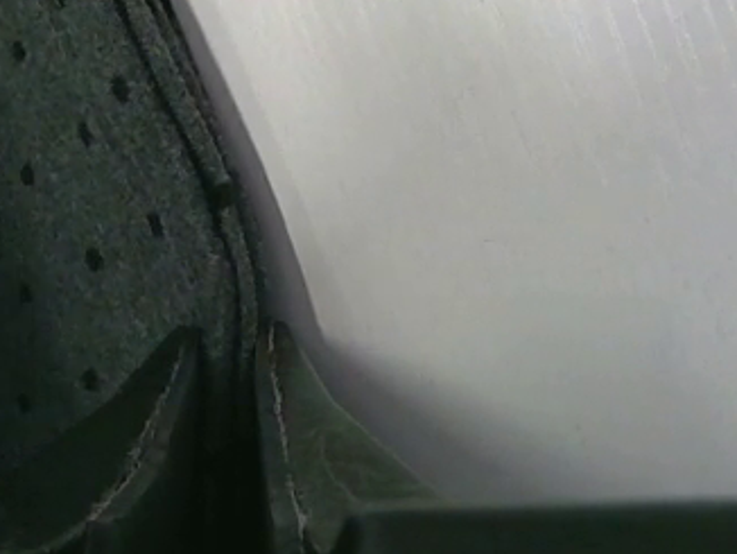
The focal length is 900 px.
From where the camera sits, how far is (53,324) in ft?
0.563

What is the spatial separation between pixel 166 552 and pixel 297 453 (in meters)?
0.019

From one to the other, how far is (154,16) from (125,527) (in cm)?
9.2

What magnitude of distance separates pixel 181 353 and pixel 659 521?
0.098m

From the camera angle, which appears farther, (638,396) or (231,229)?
(231,229)

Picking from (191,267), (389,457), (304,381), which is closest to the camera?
(389,457)

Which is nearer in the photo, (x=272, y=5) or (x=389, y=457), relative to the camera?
(x=389, y=457)

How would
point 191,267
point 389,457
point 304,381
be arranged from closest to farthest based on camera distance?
point 389,457
point 304,381
point 191,267

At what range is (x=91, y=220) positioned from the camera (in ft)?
0.517

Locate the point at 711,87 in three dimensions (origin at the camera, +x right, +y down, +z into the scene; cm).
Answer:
(3.5, -2.0, 9.7)

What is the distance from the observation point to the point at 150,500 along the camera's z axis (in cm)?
8.6

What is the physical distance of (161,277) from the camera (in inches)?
5.94

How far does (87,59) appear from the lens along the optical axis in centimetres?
15.0

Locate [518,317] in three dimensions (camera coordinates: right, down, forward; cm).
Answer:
(1.8, 0.5, 11.5)

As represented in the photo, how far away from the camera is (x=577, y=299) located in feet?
0.363

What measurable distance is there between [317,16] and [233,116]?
0.023 meters

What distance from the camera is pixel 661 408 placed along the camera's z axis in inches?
4.25

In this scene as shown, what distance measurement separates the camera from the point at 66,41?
15.2 cm

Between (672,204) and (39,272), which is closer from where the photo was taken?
(672,204)

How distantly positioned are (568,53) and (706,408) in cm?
4.2

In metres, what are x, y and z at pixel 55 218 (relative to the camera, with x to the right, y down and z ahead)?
(-0.058, -0.011, 0.163)

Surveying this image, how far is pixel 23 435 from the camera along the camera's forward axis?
186 millimetres
